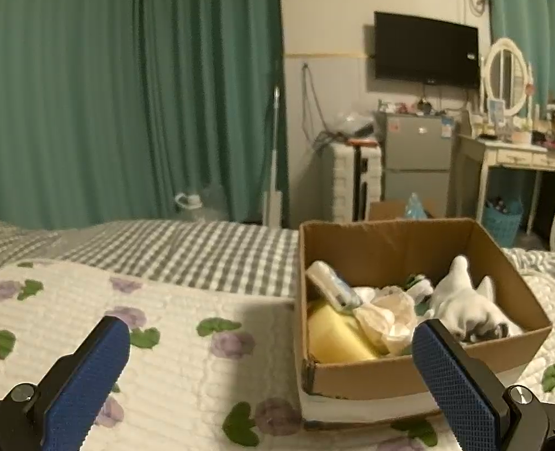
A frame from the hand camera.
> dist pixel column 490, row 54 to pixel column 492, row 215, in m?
1.06
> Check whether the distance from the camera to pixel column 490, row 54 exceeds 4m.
no
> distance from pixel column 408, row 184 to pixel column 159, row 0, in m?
1.94
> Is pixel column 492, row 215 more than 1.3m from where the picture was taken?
yes
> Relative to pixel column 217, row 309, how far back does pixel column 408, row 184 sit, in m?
1.36
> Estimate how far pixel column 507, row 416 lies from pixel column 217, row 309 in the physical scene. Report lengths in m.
0.36
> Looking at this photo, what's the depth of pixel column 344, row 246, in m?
0.37
